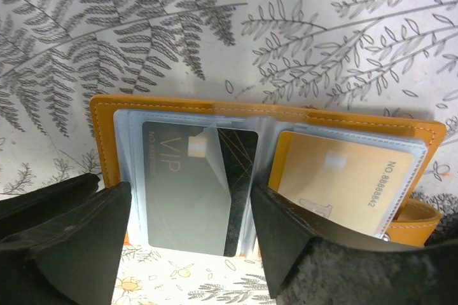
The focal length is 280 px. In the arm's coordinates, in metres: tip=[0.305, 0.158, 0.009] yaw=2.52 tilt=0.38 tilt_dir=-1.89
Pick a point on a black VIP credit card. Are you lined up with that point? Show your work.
Black VIP credit card: pixel (196, 187)
Going straight down, the gripper lands at: (190, 189)
Gap right in the picture ≈ 0.004 m
Gap up in the picture ≈ 0.005 m
Picture right, in the arm's axes = (cos(yaw), sin(yaw)) = (cos(2.52), sin(2.52)) = (-0.813, 0.582)
Picture up, in the arm's axes = (-sin(yaw), cos(yaw)) = (-0.582, -0.813)
Move = gap right × picture right + gap up × picture up = 0.004 × (-0.813, 0.582) + 0.005 × (-0.582, -0.813) = (-0.006, -0.002) m
Target = tip + move = (0.305, 0.158) + (-0.006, -0.002) = (0.299, 0.156) m
Length of the move = √((-0.006)² + (-0.002)²) = 0.006 m
Lined up (within 0.02 m)? 0.006 < 0.02, so yes
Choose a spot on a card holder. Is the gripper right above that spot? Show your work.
Card holder: pixel (424, 130)
Going straight down, the gripper lands at: (190, 189)
Gap right in the picture ≈ 0.103 m
Gap up in the picture ≈ 0.040 m
Picture right, in the arm's axes = (cos(yaw), sin(yaw)) = (cos(2.52), sin(2.52)) = (-0.813, 0.582)
Picture up, in the arm's axes = (-sin(yaw), cos(yaw)) = (-0.582, -0.813)
Move = gap right × picture right + gap up × picture up = 0.103 × (-0.813, 0.582) + 0.040 × (-0.582, -0.813) = (-0.107, 0.027) m
Target = tip + move = (0.305, 0.158) + (-0.107, 0.027) = (0.198, 0.185) m
Length of the move = √((-0.107)² + 0.027²) = 0.110 m
Lined up (within 0.02 m)? 0.110 ≥ 0.02, so no
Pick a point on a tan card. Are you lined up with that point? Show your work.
Tan card: pixel (343, 176)
Going straight down, the gripper lands at: (190, 189)
Gap right in the picture ≈ 0.073 m
Gap up in the picture ≈ 0.018 m
Picture right, in the arm's axes = (cos(yaw), sin(yaw)) = (cos(2.52), sin(2.52)) = (-0.813, 0.582)
Picture up, in the arm's axes = (-sin(yaw), cos(yaw)) = (-0.582, -0.813)
Move = gap right × picture right + gap up × picture up = 0.073 × (-0.813, 0.582) + 0.018 × (-0.582, -0.813) = (-0.070, 0.028) m
Target = tip + move = (0.305, 0.158) + (-0.070, 0.028) = (0.235, 0.186) m
Length of the move = √((-0.070)² + 0.028²) = 0.075 m
Lined up (within 0.02 m)? 0.075 ≥ 0.02, so no
